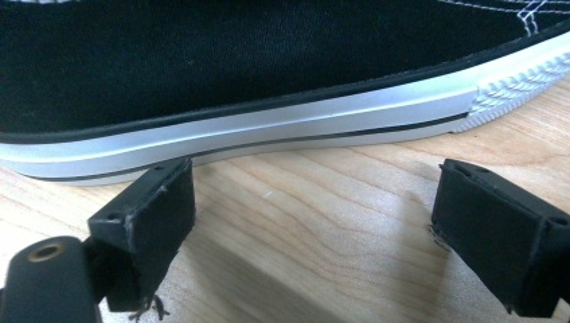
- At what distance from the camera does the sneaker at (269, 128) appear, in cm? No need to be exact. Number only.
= 9
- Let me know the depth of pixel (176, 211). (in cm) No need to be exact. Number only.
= 8
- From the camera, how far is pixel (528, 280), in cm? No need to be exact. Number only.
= 6
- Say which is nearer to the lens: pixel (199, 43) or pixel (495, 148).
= pixel (199, 43)
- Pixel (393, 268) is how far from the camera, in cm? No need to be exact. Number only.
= 9
